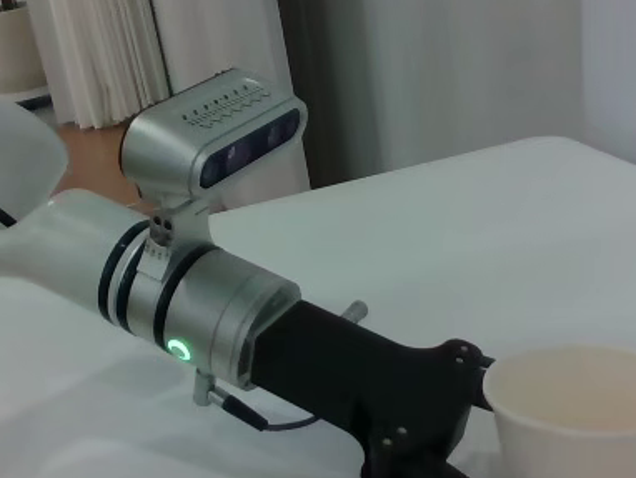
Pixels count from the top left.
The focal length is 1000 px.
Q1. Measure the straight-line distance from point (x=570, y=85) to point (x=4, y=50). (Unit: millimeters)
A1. Just about 3234 millimeters.

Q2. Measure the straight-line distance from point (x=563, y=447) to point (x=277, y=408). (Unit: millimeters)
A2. Just about 232 millimeters.

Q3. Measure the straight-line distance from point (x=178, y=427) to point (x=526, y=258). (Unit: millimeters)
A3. Just about 305 millimeters.

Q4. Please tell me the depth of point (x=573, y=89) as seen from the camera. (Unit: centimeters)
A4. I'd estimate 107.4 centimeters.

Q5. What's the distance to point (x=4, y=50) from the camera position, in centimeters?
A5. I'd estimate 389.5 centimeters.

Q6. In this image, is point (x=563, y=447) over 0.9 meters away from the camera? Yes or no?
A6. No.

